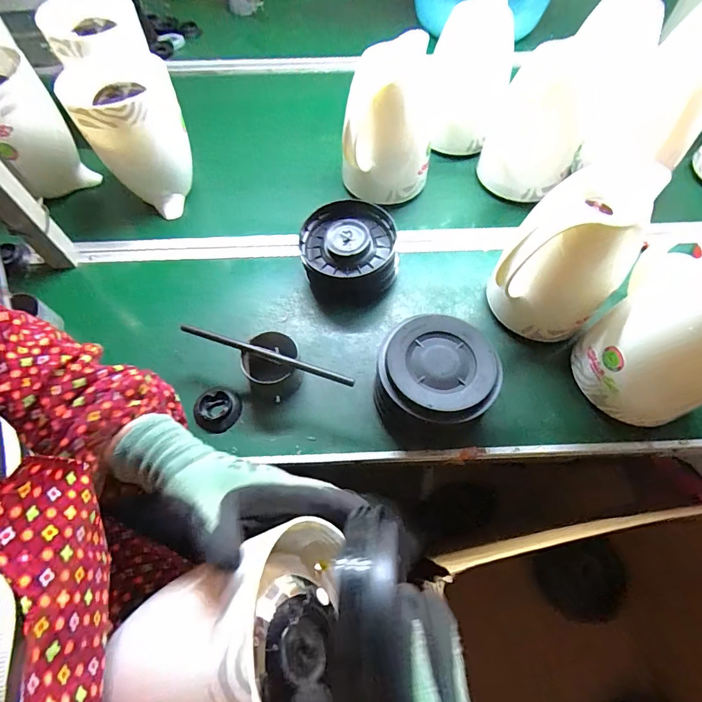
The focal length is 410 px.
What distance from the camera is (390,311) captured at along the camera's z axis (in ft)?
1.92

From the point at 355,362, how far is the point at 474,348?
15.9cm

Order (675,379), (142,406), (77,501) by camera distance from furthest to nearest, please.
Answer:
(675,379), (142,406), (77,501)

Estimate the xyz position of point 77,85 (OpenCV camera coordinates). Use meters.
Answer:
(-0.388, -0.377, 0.575)

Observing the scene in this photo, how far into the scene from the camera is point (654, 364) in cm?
43.3

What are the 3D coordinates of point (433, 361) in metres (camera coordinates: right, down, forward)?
(0.095, 0.012, 0.467)

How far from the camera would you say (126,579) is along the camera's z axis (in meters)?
0.33

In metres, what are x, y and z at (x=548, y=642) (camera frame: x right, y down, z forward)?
(0.327, 0.481, 0.669)

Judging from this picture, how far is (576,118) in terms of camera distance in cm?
63.7

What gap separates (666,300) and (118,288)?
68.1 centimetres

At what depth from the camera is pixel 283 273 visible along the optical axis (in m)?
0.59

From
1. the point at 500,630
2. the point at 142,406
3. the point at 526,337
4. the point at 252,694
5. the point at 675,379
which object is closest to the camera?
the point at 252,694

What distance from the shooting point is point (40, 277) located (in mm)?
577

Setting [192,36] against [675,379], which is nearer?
[675,379]

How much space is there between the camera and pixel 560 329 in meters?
0.53

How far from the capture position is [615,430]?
540mm

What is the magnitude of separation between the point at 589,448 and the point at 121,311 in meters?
0.65

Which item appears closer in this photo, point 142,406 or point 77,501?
point 77,501

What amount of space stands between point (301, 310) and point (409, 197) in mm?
261

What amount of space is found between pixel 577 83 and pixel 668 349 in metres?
0.44

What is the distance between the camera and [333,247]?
0.55 metres

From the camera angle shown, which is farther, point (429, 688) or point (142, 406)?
point (142, 406)

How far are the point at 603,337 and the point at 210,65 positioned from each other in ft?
2.31
